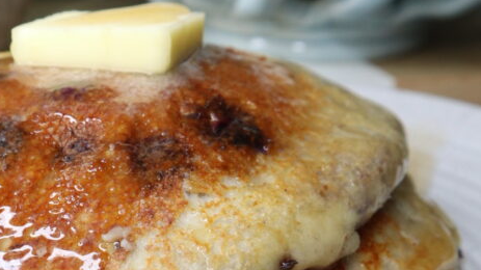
the pat of butter at pixel (110,38) longest visible dimension - 41 millimetres
